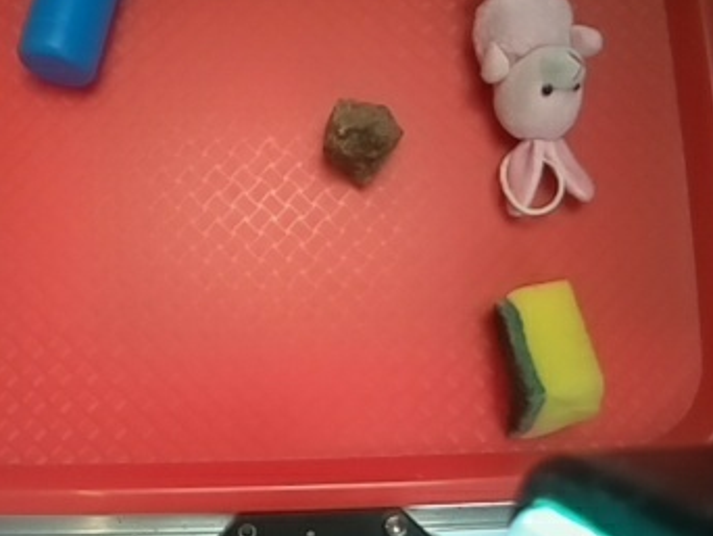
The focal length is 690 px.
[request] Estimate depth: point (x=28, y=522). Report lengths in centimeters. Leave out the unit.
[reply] 26.2
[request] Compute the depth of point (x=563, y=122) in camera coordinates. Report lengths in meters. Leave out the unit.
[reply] 0.299
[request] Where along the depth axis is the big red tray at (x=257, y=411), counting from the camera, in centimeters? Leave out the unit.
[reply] 28.2
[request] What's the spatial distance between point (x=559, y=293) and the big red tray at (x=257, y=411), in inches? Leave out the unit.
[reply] 5.2
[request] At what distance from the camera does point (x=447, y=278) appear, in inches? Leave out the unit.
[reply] 12.0
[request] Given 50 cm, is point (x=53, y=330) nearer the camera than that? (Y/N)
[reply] Y
